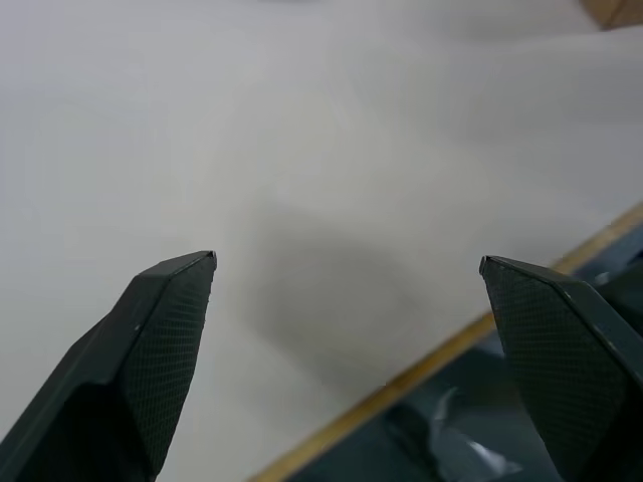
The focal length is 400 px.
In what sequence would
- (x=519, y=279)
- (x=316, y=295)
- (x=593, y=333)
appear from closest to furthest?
(x=593, y=333) → (x=519, y=279) → (x=316, y=295)

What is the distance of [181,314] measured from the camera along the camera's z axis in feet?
0.26

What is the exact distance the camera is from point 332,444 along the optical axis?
0.353 ft

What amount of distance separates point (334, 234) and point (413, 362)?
4.6cm

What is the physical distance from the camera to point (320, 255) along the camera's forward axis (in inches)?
4.95

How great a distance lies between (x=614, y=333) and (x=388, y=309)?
0.211ft

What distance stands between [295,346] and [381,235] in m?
0.04

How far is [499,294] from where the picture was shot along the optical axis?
9.8 cm

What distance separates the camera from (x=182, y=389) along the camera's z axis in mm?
80

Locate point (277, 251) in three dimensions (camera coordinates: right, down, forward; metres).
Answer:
(-0.014, 0.003, 0.125)

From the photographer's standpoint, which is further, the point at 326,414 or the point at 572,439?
the point at 326,414

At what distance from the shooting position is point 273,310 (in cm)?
11.6

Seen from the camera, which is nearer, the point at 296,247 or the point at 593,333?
the point at 593,333

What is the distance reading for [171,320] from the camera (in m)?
0.07

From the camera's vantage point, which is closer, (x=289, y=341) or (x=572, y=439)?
(x=572, y=439)

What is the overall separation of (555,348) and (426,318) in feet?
0.16

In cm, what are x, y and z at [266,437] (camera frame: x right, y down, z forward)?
(-1.4, 5.1, 10.2)

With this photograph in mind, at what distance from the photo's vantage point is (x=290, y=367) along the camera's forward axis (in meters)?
0.11

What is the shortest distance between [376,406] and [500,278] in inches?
1.98

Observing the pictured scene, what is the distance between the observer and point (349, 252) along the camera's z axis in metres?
0.13

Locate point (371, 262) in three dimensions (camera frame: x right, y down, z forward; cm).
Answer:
(1.6, 0.7, 12.5)

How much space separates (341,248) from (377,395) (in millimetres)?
45

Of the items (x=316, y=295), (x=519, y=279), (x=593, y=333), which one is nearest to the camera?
(x=593, y=333)
